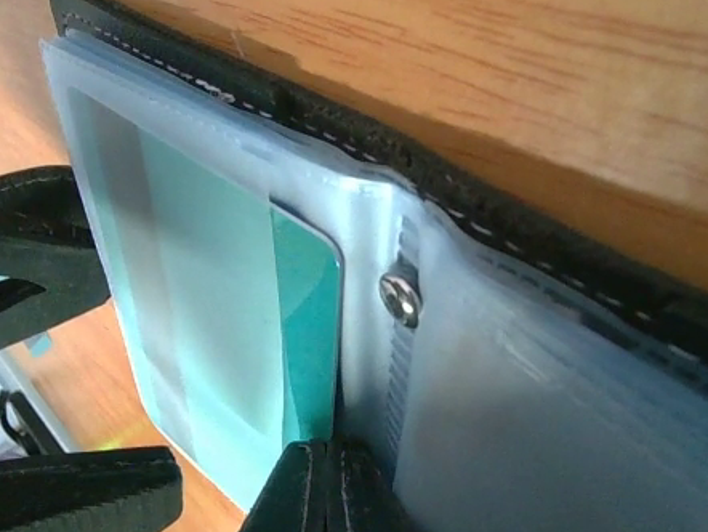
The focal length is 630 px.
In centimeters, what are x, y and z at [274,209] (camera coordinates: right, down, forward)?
(-0.9, -0.7, 7.2)

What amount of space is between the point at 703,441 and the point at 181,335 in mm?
84

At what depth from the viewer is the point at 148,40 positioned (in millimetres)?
83

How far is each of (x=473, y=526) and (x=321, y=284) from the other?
0.100ft

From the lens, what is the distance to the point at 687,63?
0.040 m

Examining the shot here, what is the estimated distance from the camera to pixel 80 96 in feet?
0.310

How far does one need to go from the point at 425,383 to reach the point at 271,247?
0.025m

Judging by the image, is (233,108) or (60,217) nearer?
(233,108)

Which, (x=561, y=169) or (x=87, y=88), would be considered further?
(x=87, y=88)

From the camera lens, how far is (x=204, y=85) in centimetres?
7.8

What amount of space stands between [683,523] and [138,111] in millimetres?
76

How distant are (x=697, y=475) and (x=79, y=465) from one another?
7.4 centimetres

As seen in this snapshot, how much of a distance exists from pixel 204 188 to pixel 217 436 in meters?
0.058

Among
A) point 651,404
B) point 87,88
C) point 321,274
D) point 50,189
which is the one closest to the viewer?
point 651,404

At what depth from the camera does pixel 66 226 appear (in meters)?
0.121

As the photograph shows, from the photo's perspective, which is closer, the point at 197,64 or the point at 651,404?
the point at 651,404

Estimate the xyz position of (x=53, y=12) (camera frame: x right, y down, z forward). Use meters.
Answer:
(-0.049, -0.042, 0.100)

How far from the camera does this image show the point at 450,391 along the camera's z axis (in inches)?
2.42

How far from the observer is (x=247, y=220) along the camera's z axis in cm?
7.7

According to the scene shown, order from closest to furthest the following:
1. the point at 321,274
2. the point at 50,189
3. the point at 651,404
the point at 651,404 → the point at 321,274 → the point at 50,189

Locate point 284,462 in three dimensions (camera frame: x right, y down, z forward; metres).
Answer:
(-0.009, 0.026, 0.084)

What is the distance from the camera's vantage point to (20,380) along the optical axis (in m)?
0.456

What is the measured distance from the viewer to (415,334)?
0.214 feet
